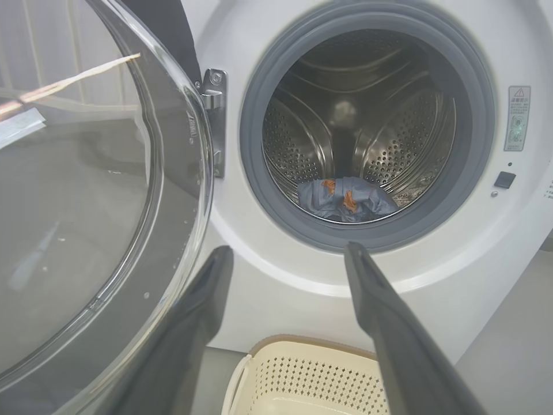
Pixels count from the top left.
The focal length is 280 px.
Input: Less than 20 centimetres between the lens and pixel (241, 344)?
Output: No
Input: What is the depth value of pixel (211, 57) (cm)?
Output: From the lens, pixel (211, 57) is about 35.0 centimetres away.
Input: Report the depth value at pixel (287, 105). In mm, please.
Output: Measured from the camera, pixel (287, 105) is 709 millimetres away.
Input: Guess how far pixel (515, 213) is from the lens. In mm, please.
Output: The camera sees pixel (515, 213) at a depth of 367 millimetres.
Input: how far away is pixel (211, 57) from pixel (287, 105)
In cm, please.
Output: In the real scene, pixel (287, 105) and pixel (211, 57) are separated by 38.2 centimetres, point to point.
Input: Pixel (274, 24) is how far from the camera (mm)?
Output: The range from the camera to pixel (274, 24) is 327 millimetres.
